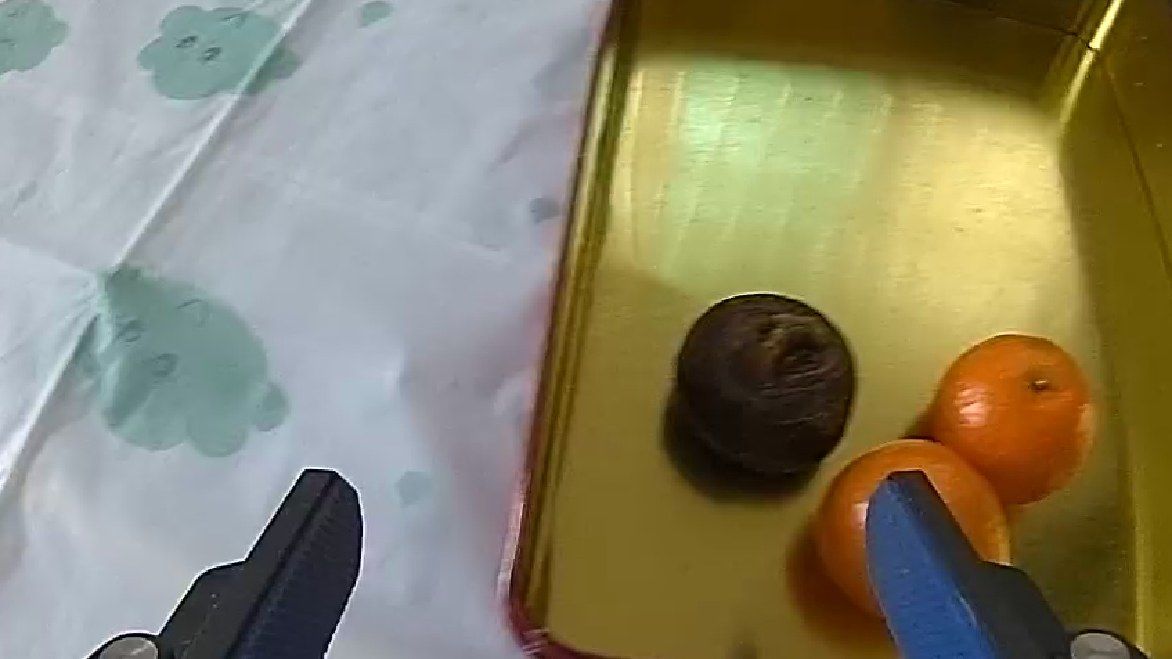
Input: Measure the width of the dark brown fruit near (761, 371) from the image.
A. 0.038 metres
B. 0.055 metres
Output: A.
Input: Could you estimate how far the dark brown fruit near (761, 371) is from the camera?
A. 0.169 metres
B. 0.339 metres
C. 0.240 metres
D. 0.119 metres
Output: A.
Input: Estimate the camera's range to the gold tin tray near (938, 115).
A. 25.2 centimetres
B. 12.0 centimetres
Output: A.
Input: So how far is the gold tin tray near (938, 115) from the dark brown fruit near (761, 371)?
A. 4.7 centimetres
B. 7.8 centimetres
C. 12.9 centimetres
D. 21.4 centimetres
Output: C.
